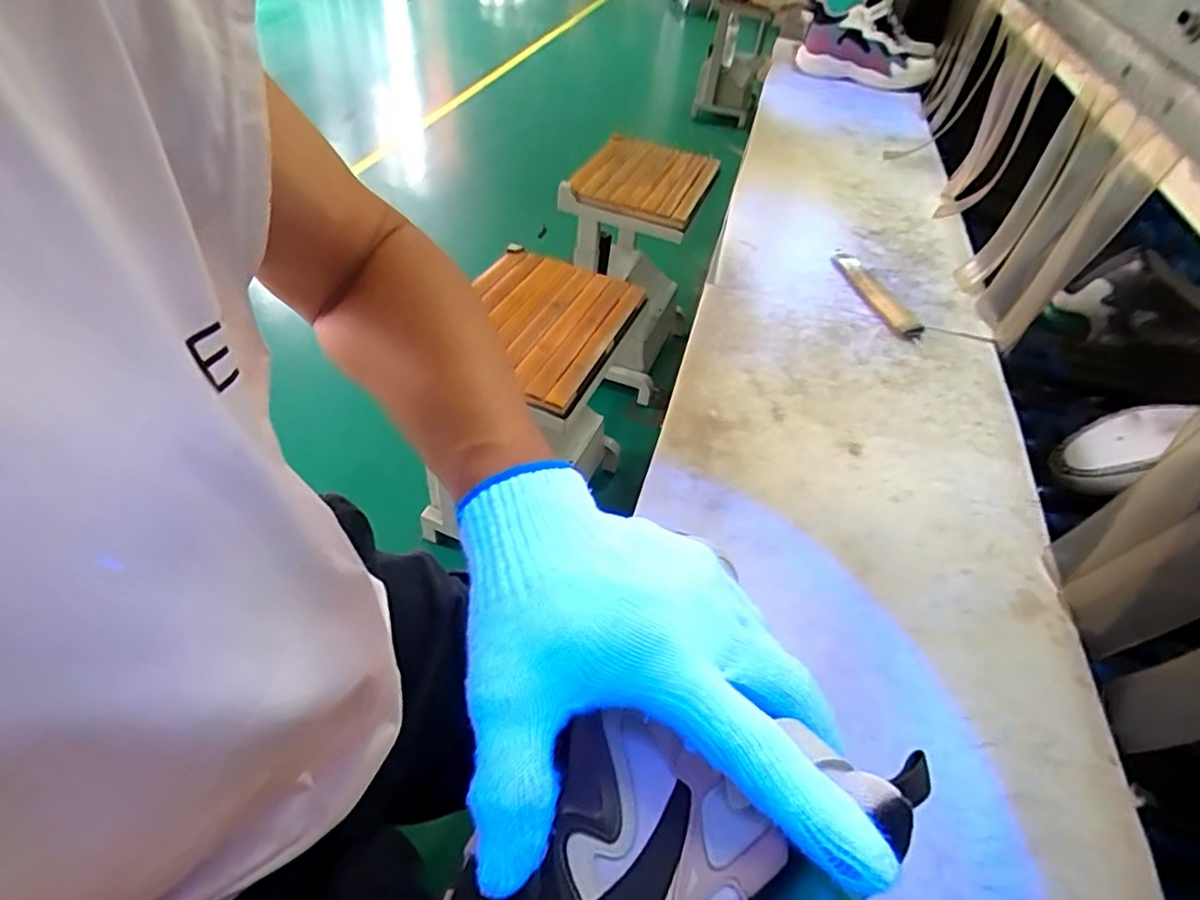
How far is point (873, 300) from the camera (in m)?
0.661
